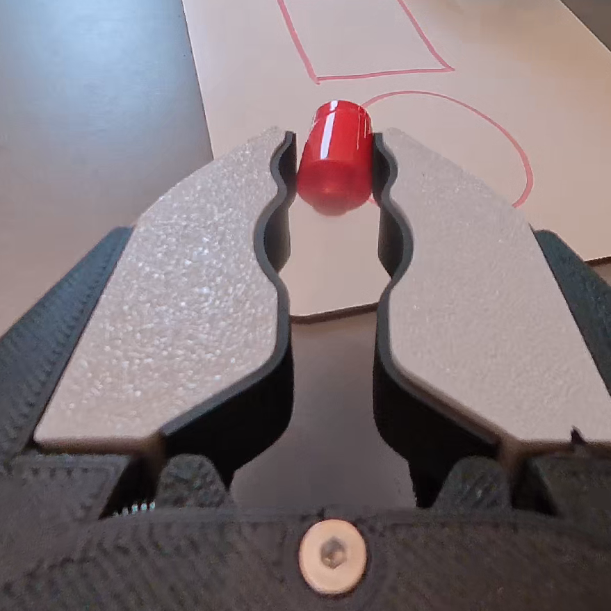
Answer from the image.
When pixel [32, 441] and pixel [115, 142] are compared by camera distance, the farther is pixel [115, 142].
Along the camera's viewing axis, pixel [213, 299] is 8.4 centimeters out.
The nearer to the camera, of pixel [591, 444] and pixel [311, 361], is pixel [591, 444].
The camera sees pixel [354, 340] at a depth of 18.6 centimeters.
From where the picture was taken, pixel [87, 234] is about 19.4 centimeters away.
